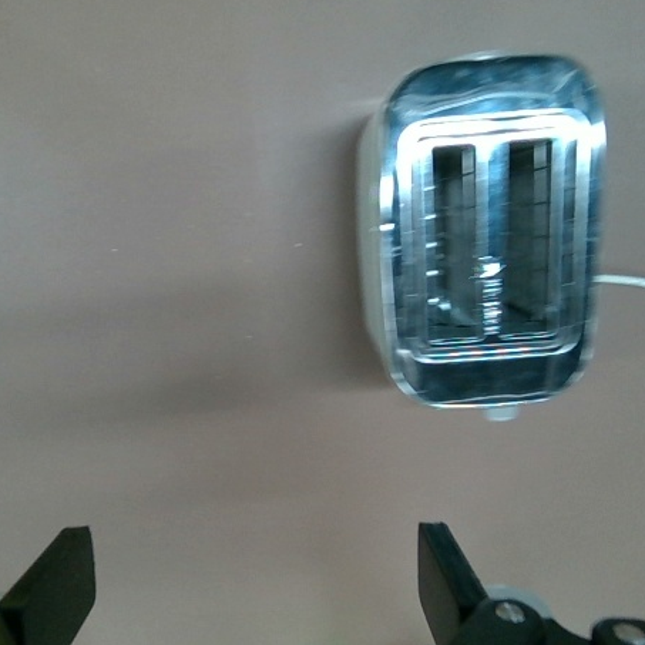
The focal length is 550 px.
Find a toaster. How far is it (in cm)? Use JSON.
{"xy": [489, 225], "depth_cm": 38.4}
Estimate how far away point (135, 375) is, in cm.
59.8
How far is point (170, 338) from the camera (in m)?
0.589
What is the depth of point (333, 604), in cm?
65.9
